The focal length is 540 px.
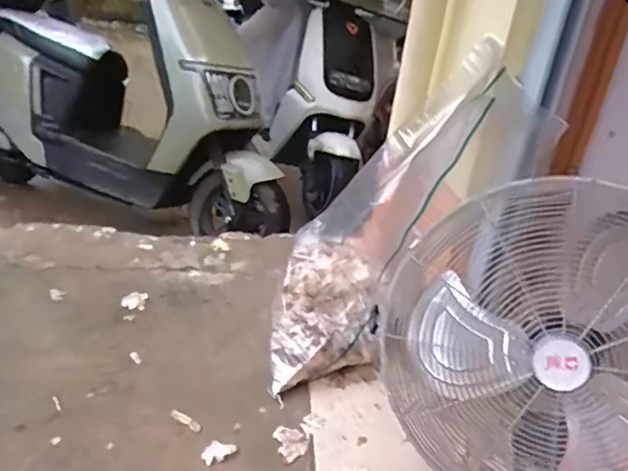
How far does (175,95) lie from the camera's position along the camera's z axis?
179.8cm

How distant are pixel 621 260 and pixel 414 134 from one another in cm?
43.0

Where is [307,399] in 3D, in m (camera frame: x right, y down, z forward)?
(-0.012, 0.324, 1.065)

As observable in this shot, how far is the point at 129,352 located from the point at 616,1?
1122 millimetres

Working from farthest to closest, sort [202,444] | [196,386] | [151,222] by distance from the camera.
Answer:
[151,222], [196,386], [202,444]

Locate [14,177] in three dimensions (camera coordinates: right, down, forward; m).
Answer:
(-1.274, -0.247, 2.296)

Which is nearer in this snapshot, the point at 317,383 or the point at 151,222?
the point at 317,383

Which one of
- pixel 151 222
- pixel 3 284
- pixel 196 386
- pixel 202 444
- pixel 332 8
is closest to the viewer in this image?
pixel 202 444

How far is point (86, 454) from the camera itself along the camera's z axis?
918 millimetres

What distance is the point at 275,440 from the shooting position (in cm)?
97.1

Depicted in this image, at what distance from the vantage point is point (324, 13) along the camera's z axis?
232.2 cm

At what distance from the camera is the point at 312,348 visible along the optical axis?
1074 millimetres

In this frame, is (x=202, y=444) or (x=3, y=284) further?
(x=3, y=284)

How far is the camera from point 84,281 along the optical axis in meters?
1.33

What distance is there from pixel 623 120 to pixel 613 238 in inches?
34.88

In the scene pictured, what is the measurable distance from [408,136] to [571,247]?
1.254 ft

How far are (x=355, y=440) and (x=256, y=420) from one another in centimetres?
18.7

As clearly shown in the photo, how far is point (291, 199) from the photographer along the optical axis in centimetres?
234.6

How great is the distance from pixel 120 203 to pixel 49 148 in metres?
0.30

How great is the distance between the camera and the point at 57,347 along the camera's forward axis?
1.14 meters

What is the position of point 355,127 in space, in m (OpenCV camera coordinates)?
(0.174, -0.454, 2.272)

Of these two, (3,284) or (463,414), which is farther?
(3,284)

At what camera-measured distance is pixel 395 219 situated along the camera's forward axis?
108.5cm
